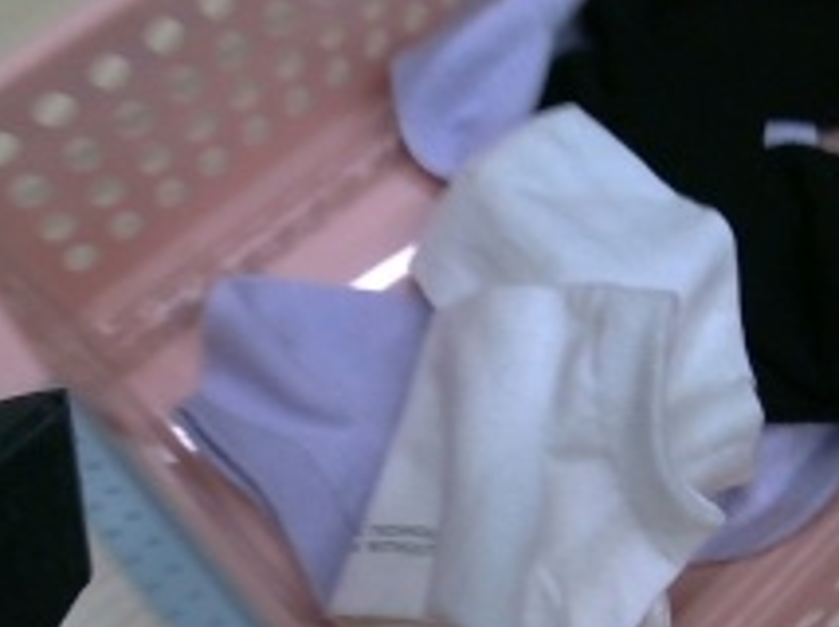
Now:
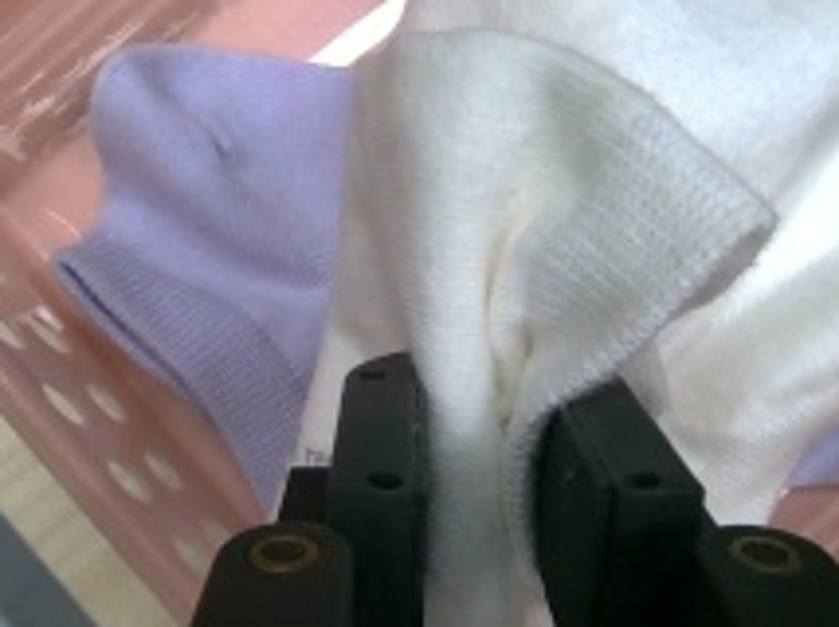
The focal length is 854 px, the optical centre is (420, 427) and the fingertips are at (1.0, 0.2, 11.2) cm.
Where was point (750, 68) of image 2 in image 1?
[644, 276]
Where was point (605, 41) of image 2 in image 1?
[558, 269]
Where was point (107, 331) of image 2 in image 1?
[209, 457]
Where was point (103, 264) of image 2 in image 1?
[206, 411]
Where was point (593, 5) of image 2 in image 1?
[547, 249]
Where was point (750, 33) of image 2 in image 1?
[641, 257]
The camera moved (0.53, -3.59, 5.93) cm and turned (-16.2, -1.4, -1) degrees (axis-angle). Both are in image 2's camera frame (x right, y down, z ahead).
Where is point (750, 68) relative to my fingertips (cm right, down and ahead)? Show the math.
Match in image 1: (644, 276)
Lens distortion: small
Without the rotation = (644, 276) rotated by (16.2, 1.4, 1) degrees = (695, 9)
Disparity in y = 9 - 68 = -59 px
Pixels from centre = 9 - 427 = -418 px
Depth = (focal length × move down - pixels from centre × move ahead) / disparity = (854 × (-3.59) - (-418) × 5.93) / (-59) = (-3065.86 - (-2478.74)) / (-59) = -587.12 / (-59) = 10.0 cm
Right of the camera = (x - centre x) × depth / focal length = (750 - 420) × 10.0 / 854 = 3.9 cm
Down from the camera = (y - centre y) × depth / focal length = (68 - 427) × 10.0 / 854 = -4.2 cm
Offset = (right, down, depth) - fingertips = (3.9, -4.2, 10.0) - (1.0, 0.2, 11.2) = (2.9, -4.4, -1.2) cm
Between the fingers? no
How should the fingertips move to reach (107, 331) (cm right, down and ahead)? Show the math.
Match in image 1: (209, 457)
Lens distortion: small
Without the rotation = (209, 457) rotated by (16.2, 1.4, 1) degrees = (227, 208)
Disparity in y = 208 - 331 = -123 px
Pixels from centre = 208 - 427 = -219 px
Depth = (focal length × move down - pixels from centre × move ahead) / disparity = (854 × (-3.59) - (-219) × 5.93) / (-123) = (-3065.86 - (-1298.67)) / (-123) = -1767.19 / (-123) = 14.4 cm
Right of the camera = (x - centre x) × depth / focal length = (107 - 420) × 14.4 / 854 = -5.3 cm
Down from the camera = (y - centre y) × depth / focal length = (331 - 427) × 14.4 / 854 = -1.6 cm
Offset = (right, down, depth) - fingertips = (-5.3, -1.6, 14.4) - (1.0, 0.2, 11.2) = (-6.3, -1.8, 3.2) cm
Between the fingers? no
